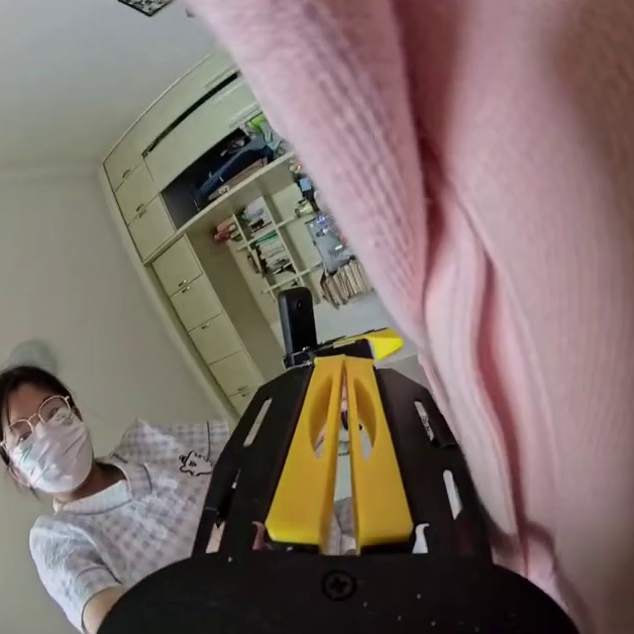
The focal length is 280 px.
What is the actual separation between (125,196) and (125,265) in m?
0.703

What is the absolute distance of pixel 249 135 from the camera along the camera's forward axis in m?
2.126

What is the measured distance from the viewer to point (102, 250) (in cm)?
241.2

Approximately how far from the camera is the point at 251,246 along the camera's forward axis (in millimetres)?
2888

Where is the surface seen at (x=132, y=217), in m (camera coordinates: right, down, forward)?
(-1.875, -1.066, 2.527)

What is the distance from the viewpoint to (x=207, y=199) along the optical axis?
251.3 cm

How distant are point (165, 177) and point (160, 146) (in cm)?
30.4

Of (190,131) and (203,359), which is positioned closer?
(190,131)

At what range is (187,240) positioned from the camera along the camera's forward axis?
2.598 m

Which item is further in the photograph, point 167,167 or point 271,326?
point 271,326

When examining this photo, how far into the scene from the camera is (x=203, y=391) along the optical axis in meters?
3.018

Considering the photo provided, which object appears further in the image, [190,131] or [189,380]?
[189,380]

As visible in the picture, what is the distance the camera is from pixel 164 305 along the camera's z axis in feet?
9.228

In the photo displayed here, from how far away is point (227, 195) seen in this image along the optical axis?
2288 mm

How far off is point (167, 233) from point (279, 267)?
3.842 ft

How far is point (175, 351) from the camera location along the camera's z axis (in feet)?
9.418

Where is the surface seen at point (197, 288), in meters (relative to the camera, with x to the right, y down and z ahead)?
(-1.210, -0.315, 2.767)

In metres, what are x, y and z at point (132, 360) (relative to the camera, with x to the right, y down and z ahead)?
(-1.786, 0.354, 2.414)

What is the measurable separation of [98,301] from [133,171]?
127.9 cm

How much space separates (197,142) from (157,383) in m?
2.240

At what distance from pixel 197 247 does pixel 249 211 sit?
0.627 meters
